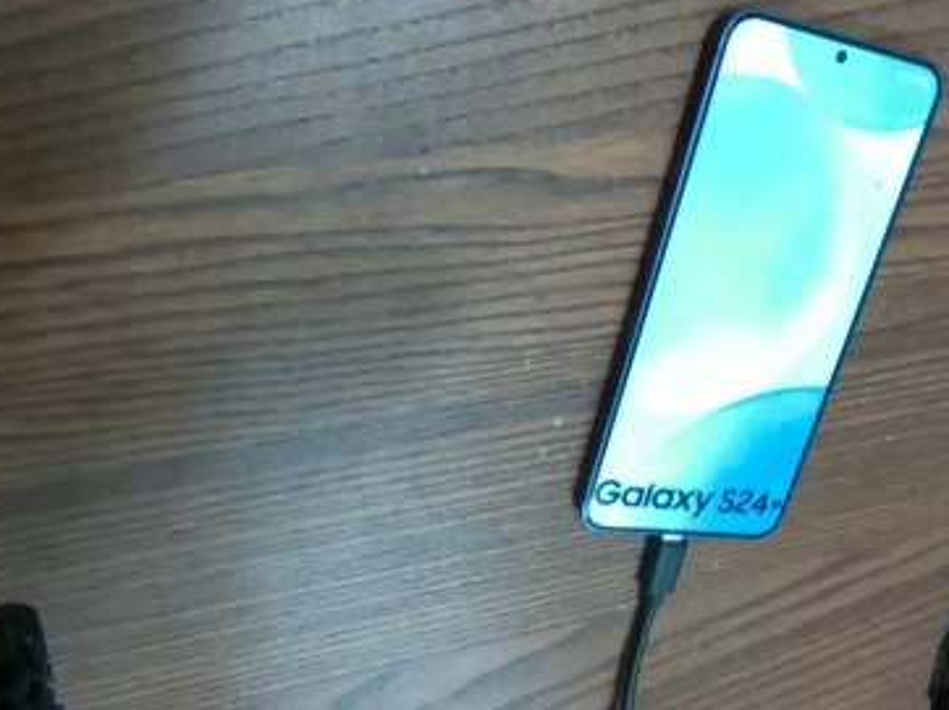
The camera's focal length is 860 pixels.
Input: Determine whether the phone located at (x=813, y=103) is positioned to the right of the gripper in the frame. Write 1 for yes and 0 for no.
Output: 1
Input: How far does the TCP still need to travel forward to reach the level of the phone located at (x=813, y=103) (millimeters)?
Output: about 172 millimeters
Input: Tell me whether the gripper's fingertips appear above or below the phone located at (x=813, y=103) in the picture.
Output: below
